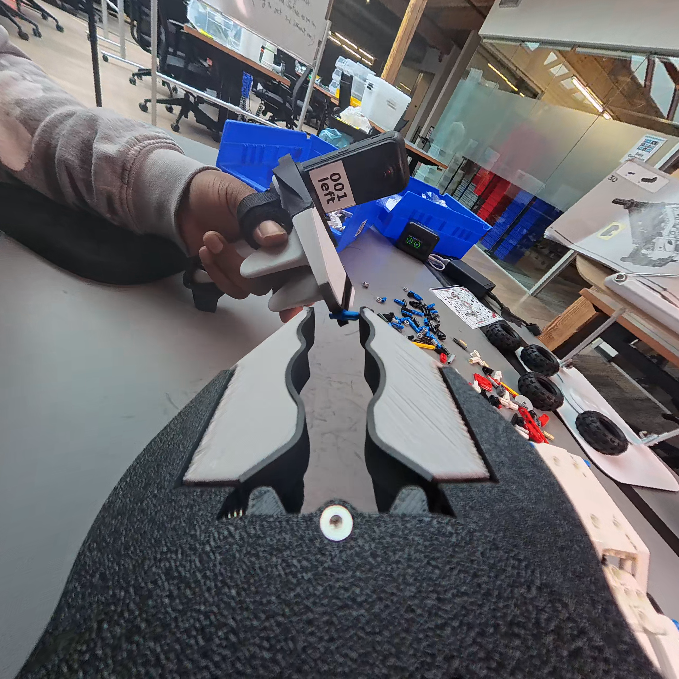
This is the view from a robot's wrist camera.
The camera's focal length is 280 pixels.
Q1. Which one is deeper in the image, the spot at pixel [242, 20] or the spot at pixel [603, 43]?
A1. The spot at pixel [603, 43] sits farther back.

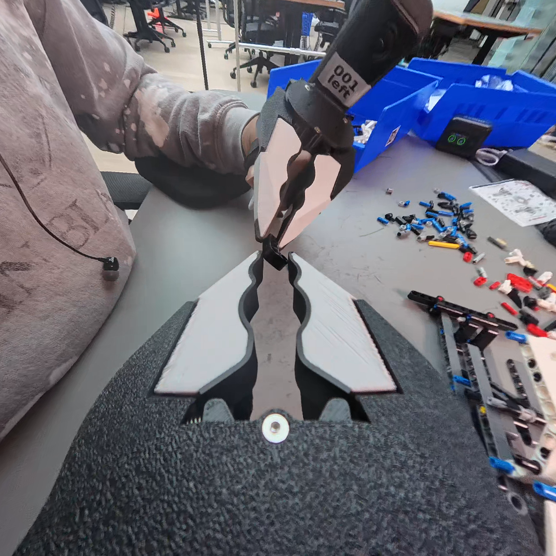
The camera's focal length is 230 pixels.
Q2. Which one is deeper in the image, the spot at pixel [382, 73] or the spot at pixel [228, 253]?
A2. The spot at pixel [228, 253] sits farther back.

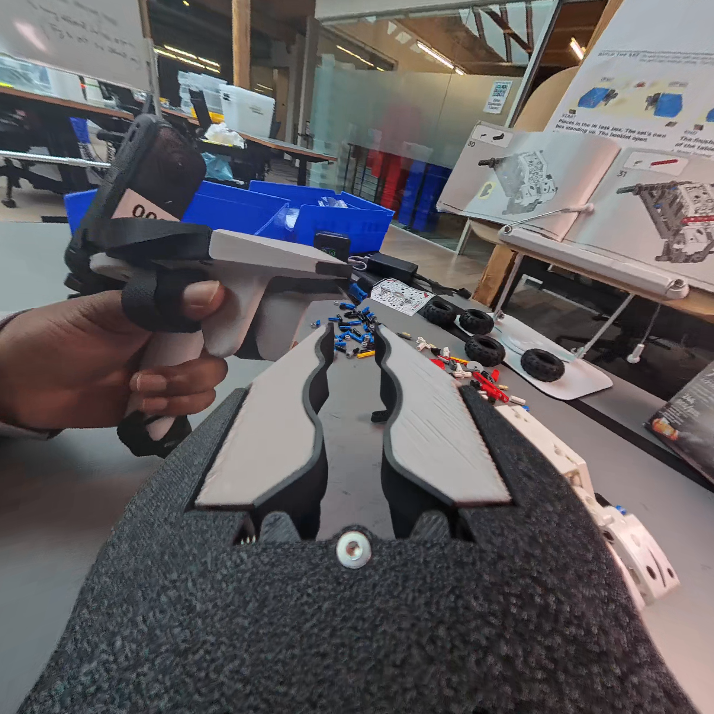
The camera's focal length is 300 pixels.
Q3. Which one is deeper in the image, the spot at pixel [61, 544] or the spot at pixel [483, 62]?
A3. The spot at pixel [483, 62] sits farther back.

